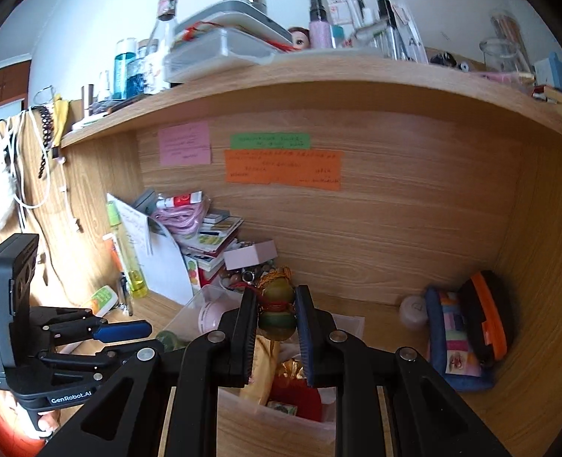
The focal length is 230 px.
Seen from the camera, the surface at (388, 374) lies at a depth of 0.060 metres.
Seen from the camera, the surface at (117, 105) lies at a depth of 0.194 metres.
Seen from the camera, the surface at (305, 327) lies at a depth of 0.081 metres.
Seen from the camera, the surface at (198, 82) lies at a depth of 0.136 metres.
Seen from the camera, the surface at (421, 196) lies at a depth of 0.308 metres.
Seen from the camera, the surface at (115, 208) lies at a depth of 0.351 metres.
